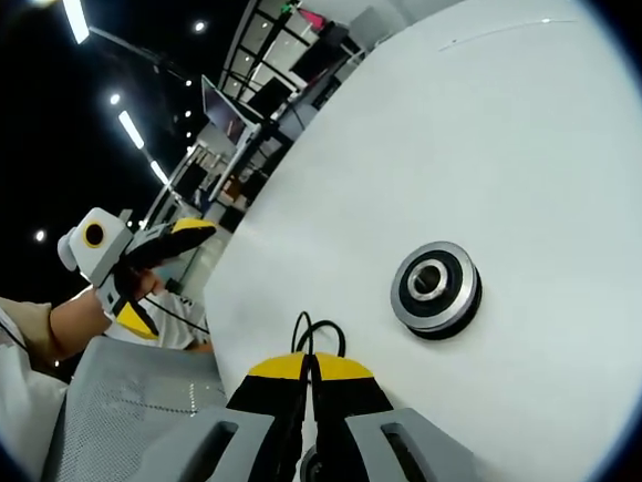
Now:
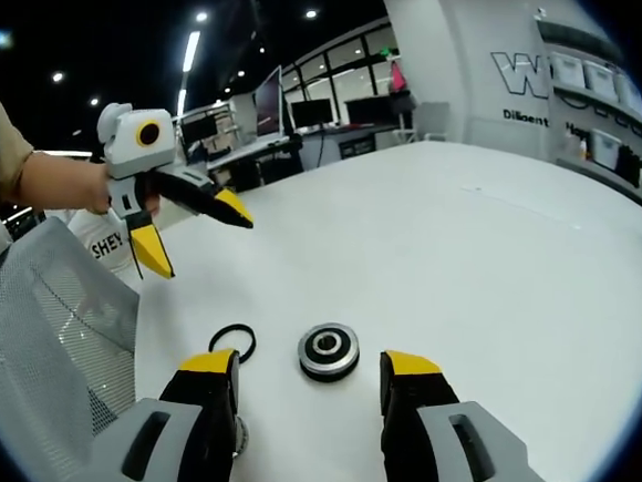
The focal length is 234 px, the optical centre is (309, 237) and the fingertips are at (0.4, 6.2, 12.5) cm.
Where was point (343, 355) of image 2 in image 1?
[458, 286]
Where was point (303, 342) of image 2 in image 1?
[396, 295]
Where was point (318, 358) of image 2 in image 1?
[427, 310]
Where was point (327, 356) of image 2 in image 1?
[436, 299]
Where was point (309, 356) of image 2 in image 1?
[414, 314]
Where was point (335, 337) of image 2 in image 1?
[435, 265]
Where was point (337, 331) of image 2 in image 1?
[432, 256]
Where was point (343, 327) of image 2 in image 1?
[437, 245]
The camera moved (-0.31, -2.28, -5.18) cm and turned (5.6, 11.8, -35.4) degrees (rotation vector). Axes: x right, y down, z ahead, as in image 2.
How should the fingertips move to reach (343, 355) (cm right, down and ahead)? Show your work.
Match in image 1: (458, 286)
Lens distortion: noticeable, but triangulation still works here
With the camera's turn undone = (458, 286) rotated by (-5.6, -11.8, 35.4) degrees = (347, 365)
Disparity in y = 365 - 355 = 10 px
Pixels from centre = 365 - 237 = 128 px
Depth = (focal length * move down - pixels from centre * move ahead) / disparity = (234 * (-2.28) - 128 * (-5.18)) / 10 = (-533.52 - (-663.04)) / 10 = 129.52 / 10 = 13.0 cm
Right of the camera ~ 2.1 cm
Down from the camera ~ 7.3 cm
Offset = (right, down, depth) - fingertips = (2.1, 7.3, 13.0) - (0.4, 6.2, 12.5) = (1.7, 1.1, 0.5) cm
Is that point where the fingertips would close? maybe
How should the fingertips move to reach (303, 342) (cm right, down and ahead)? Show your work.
Match in image 1: (396, 295)
Lens distortion: too large to triangulate
Estimated depth ~ 15.1 cm
Right of the camera ~ -0.4 cm
Down from the camera ~ 7.3 cm
Offset = (right, down, depth) - fingertips = (-0.4, 7.3, 15.1) - (0.4, 6.2, 12.5) = (-0.8, 1.1, 2.6) cm
Is that point where the fingertips would close? no
